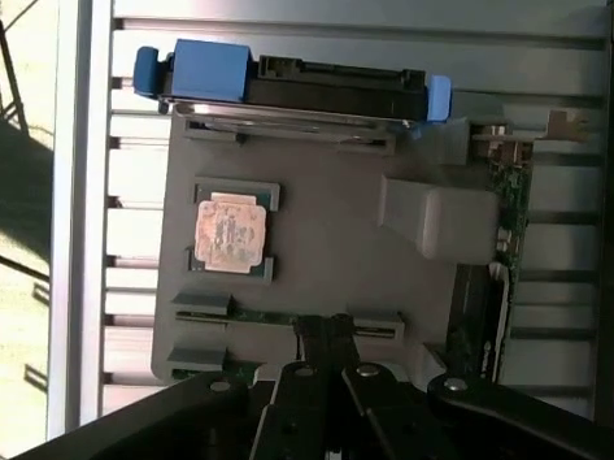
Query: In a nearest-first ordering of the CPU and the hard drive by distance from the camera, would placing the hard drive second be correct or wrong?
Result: wrong
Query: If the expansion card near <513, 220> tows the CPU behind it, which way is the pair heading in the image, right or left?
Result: right
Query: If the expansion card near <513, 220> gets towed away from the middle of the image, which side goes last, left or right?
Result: left
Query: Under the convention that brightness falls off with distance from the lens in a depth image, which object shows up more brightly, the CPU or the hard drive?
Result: the hard drive
